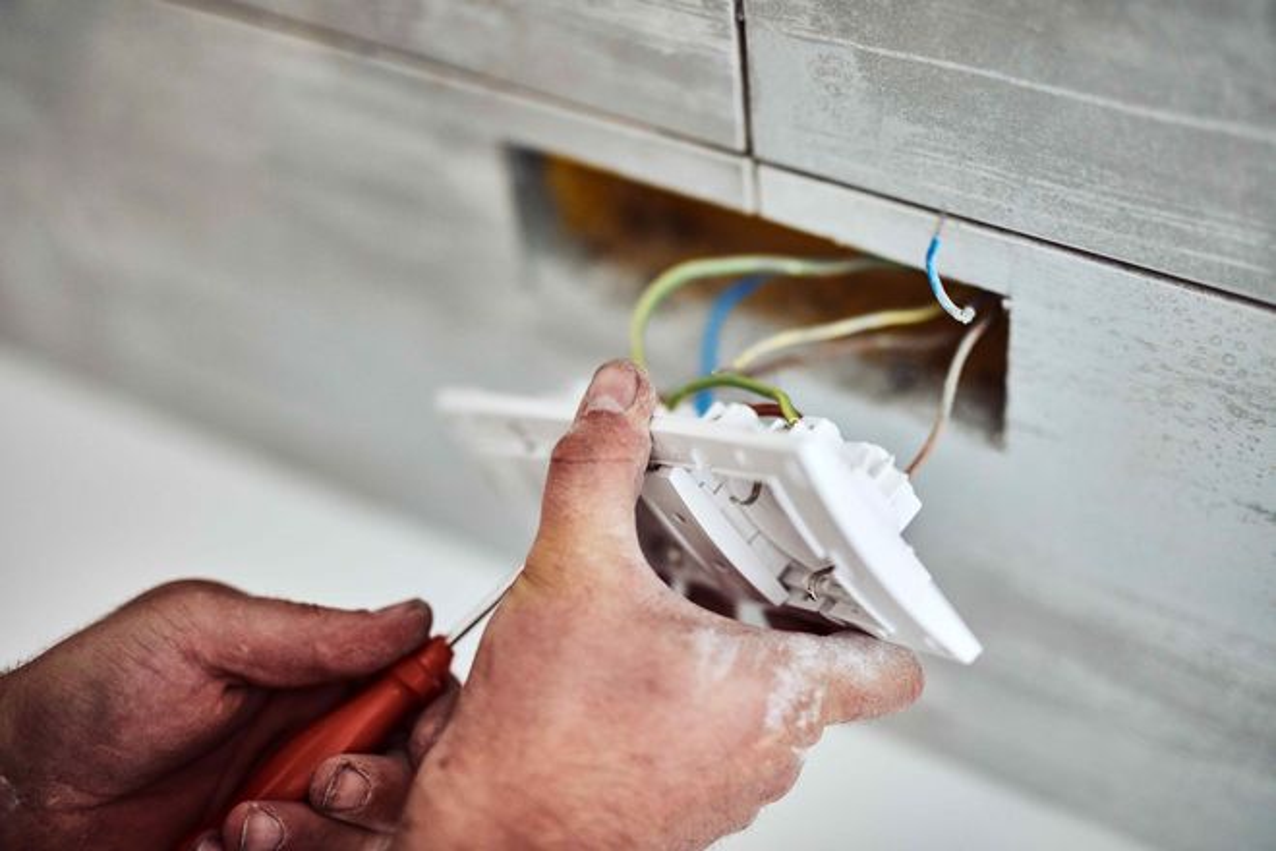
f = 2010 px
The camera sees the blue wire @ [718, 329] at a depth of 22.6 in.
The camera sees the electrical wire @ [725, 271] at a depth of 22.0 in.
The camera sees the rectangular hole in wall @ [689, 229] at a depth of 23.8 in.
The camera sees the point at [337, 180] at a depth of 24.6 in.
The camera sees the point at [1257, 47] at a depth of 16.4 in.
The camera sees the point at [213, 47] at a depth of 23.7 in.
